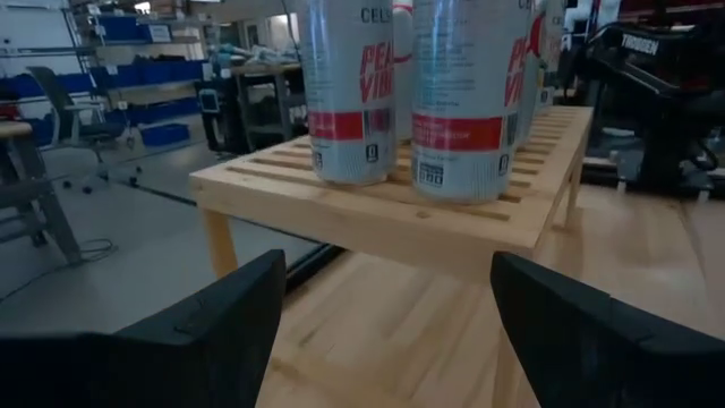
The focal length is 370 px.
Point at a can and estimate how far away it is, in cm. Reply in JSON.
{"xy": [346, 27], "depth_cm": 19.6}
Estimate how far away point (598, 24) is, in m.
2.243
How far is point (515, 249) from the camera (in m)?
0.160
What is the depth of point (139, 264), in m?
2.213
